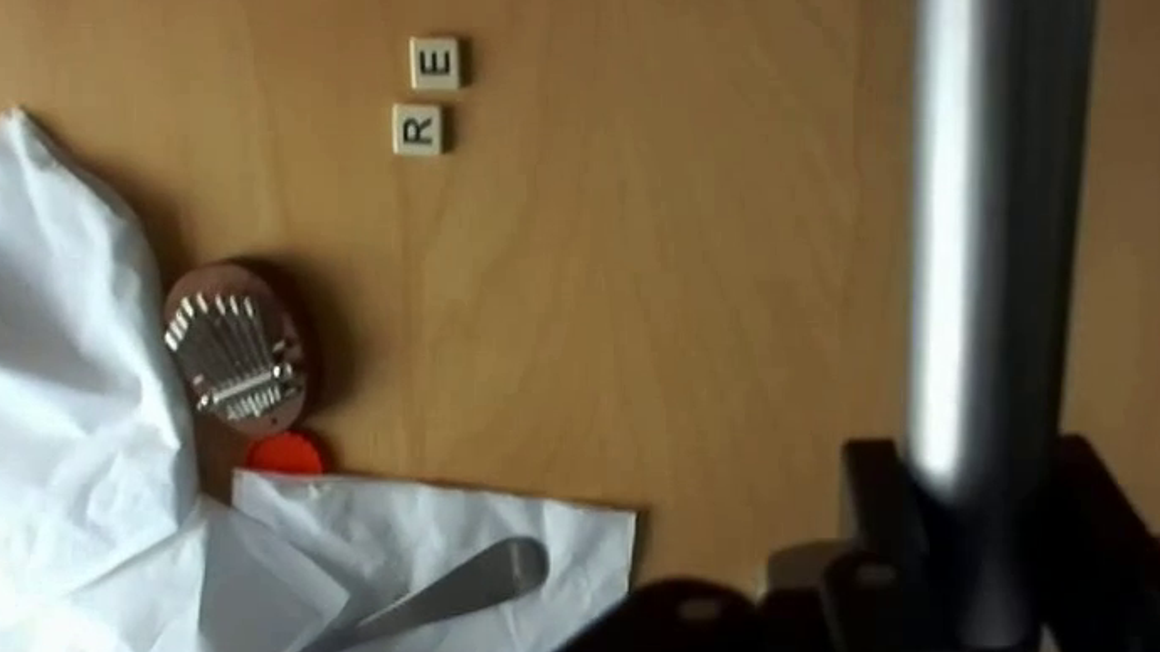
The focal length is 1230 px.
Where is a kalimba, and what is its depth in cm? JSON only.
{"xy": [237, 345], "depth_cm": 47.7}
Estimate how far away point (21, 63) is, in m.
0.476
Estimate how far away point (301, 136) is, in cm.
48.0
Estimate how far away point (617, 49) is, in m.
0.470
